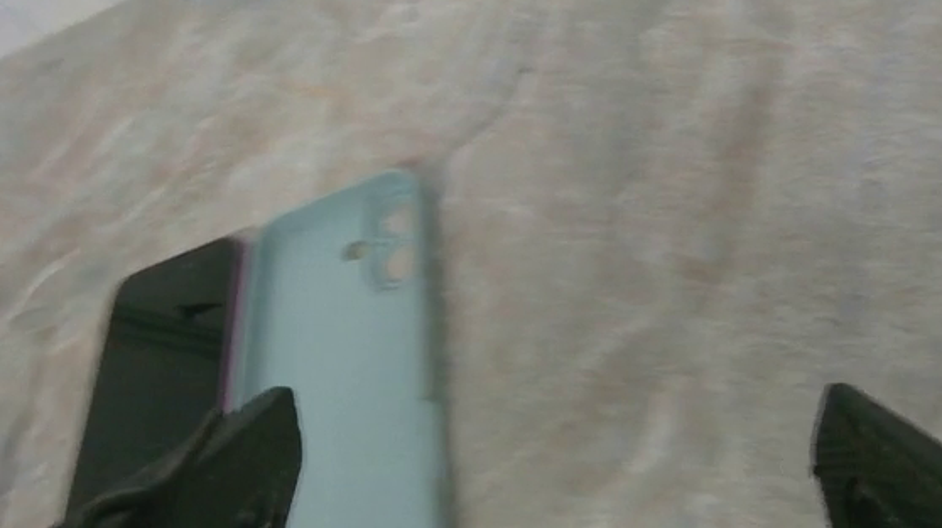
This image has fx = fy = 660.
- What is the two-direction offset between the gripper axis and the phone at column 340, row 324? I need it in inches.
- It's 3.0 in left and 2.8 in down.
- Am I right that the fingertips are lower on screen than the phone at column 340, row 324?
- Yes.
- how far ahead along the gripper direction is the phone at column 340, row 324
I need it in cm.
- Close to 11.3 cm.
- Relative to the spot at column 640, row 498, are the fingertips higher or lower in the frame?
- The fingertips are higher in the frame.
